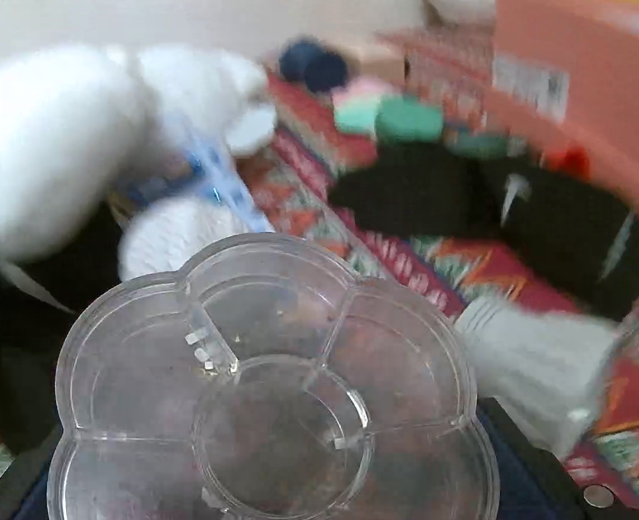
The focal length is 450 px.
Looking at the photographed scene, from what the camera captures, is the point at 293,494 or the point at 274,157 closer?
the point at 293,494

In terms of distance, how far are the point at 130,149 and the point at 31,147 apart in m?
0.06

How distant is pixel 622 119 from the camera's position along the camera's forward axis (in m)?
0.23

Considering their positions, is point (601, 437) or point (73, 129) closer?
point (601, 437)

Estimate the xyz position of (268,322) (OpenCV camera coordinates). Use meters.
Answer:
(-0.010, 0.012, 0.088)

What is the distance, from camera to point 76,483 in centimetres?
6.2

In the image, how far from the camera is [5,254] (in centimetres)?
15.8

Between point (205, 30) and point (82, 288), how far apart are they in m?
0.52

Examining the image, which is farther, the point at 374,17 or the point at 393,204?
the point at 374,17

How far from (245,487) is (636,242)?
231 millimetres

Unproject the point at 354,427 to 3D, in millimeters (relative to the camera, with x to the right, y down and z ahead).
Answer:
(7, 31, 80)

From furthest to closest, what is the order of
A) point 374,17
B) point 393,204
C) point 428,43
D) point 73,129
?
1. point 374,17
2. point 428,43
3. point 393,204
4. point 73,129

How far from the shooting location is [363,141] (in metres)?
0.33

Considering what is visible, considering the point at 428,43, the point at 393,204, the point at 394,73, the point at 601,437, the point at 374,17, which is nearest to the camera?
the point at 601,437

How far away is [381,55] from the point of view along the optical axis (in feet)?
1.35

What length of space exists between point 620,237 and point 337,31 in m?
0.60

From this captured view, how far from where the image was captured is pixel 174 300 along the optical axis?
0.09m

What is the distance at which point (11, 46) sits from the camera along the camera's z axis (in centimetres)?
45.1

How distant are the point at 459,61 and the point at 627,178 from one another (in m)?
0.32

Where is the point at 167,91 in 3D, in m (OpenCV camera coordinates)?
(-0.091, -0.103, 0.245)

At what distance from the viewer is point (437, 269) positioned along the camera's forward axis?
0.22 m

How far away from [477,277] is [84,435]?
0.19m

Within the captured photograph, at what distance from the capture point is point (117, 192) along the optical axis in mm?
222
